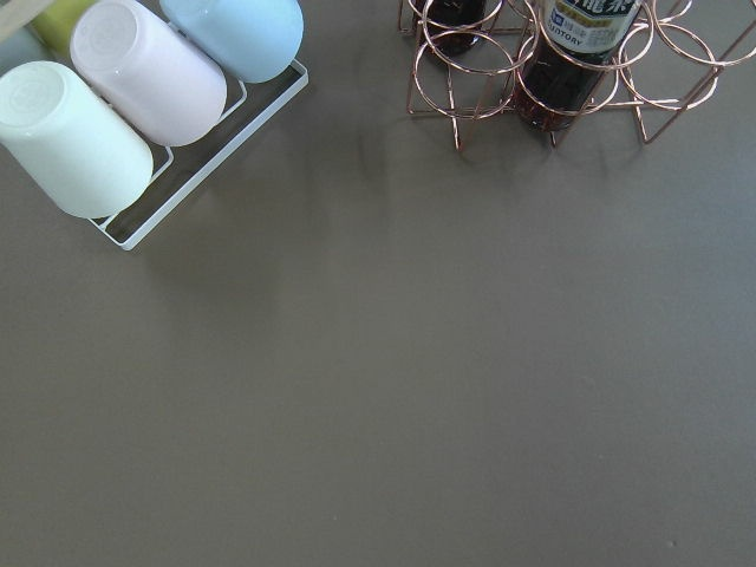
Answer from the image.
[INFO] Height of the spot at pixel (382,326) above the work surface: 0.0in.
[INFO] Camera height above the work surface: 17.2in.
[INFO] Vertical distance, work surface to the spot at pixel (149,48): 5.9in.
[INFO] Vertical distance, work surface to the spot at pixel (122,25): 6.2in.
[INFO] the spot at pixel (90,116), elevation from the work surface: 5.6in.
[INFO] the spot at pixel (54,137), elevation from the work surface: 5.8in.
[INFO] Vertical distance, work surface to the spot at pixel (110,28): 6.1in.
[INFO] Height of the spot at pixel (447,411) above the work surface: 0.0in.
